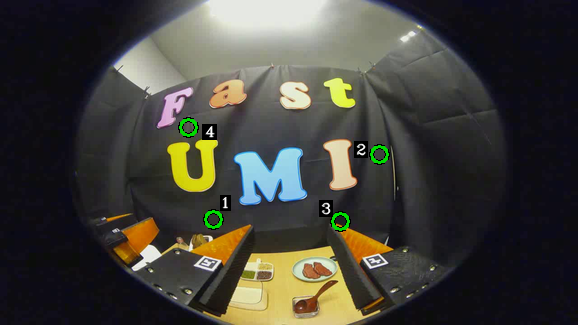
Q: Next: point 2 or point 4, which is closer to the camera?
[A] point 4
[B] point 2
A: A
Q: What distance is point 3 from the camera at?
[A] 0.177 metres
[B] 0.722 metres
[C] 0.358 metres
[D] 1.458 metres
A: B
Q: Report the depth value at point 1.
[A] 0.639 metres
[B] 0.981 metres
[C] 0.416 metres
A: A
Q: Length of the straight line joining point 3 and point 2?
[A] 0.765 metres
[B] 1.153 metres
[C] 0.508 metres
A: C
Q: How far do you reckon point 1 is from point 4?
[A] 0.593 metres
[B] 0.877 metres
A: A
